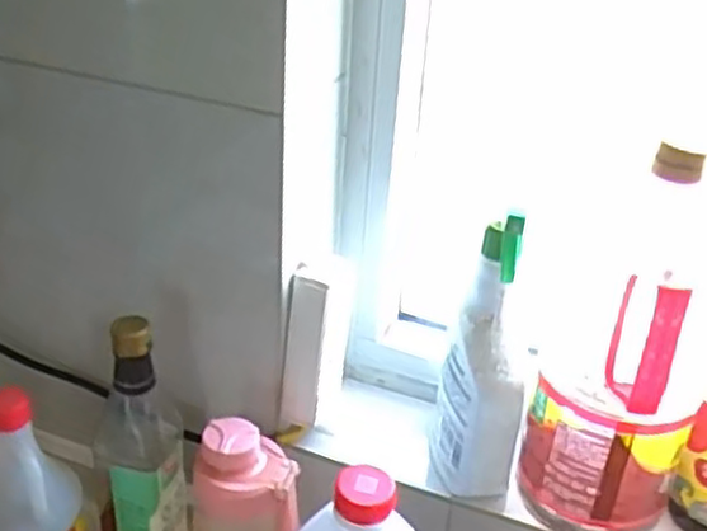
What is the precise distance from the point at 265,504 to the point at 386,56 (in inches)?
13.66

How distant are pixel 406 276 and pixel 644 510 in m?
0.281

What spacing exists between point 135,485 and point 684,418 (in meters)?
0.418

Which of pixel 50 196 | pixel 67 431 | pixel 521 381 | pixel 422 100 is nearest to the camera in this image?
pixel 521 381

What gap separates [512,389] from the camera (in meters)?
0.641

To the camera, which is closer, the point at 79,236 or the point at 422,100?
the point at 422,100

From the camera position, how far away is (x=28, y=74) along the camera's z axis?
2.499ft

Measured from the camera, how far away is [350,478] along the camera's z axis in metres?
0.523

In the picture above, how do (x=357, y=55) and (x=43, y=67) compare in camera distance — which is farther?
(x=43, y=67)

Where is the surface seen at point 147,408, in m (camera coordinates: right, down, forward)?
(-0.161, 0.111, 0.683)

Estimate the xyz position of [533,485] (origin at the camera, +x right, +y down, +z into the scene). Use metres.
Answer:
(0.134, 0.164, 0.661)

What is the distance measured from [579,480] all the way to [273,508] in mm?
225

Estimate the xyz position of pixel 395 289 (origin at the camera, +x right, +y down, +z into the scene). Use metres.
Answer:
(0.038, 0.021, 0.802)

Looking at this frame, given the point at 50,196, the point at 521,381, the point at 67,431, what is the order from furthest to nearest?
1. the point at 67,431
2. the point at 50,196
3. the point at 521,381

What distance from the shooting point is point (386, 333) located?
0.815m

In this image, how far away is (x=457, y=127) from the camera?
0.746 meters

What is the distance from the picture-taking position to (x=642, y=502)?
0.644 meters

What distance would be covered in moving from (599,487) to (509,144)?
0.292 metres

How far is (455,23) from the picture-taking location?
0.708 m

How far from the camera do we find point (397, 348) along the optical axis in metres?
0.819

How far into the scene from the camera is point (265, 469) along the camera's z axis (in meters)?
0.648

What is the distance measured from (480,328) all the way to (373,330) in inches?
7.19
